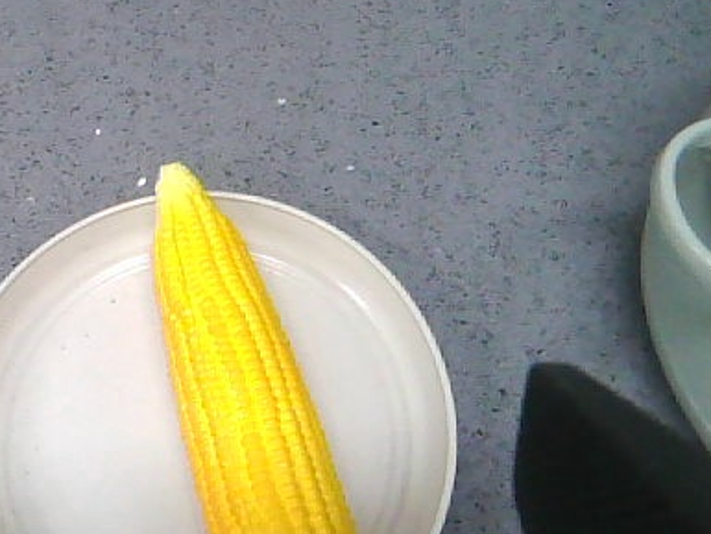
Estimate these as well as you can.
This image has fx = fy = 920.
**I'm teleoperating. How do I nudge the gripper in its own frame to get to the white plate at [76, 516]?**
0.056 m left / 0.166 m down / 0.182 m forward

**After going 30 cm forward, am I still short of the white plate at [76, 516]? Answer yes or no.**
no

